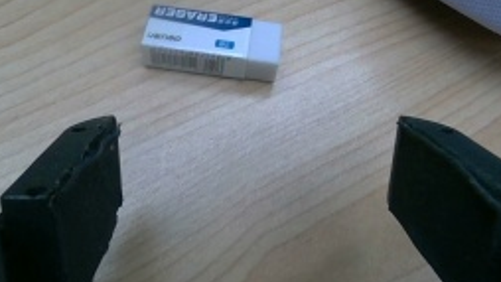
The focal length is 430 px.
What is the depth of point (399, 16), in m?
0.157
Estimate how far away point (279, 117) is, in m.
0.134
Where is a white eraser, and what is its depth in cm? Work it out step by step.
Position in the image: (202, 42)
Endpoints: (145, 34), (278, 52)
Span in pixels = √((278 − 145)² + (52 − 34)²) = 134 px
Real span ≈ 4.1 cm
Depth = focal length × real span / span in pixels = 430 × 4.1 / 134 = 13.2 cm
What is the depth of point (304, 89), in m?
0.139
